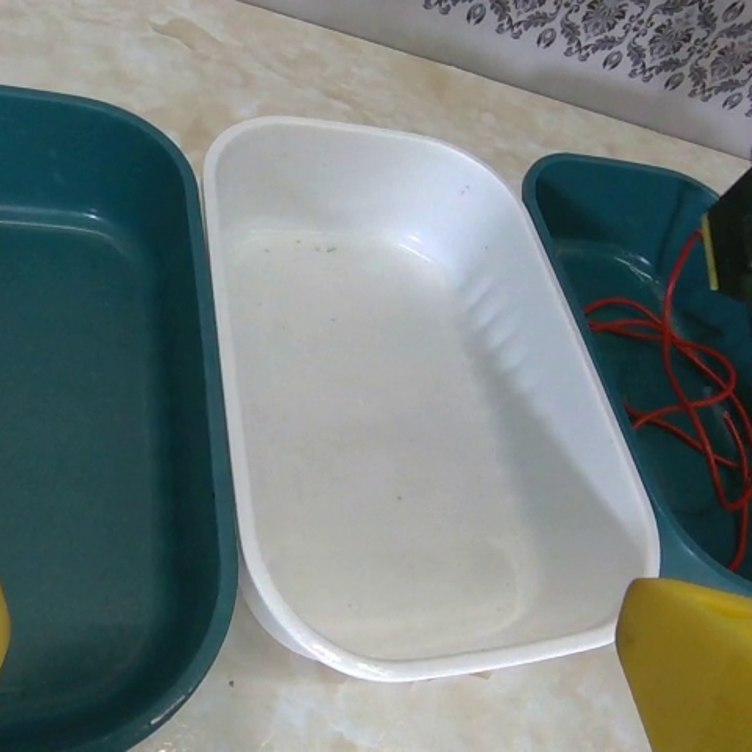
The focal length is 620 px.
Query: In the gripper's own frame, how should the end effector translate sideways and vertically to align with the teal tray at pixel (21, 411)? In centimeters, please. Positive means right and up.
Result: (-11.8, -4.8)
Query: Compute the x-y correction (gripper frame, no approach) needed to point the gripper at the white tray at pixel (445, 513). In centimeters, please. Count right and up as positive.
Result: (6.1, -10.7)
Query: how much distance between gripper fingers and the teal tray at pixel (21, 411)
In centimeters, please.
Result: 19.6
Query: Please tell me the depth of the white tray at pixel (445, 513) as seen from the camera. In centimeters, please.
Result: 28.3
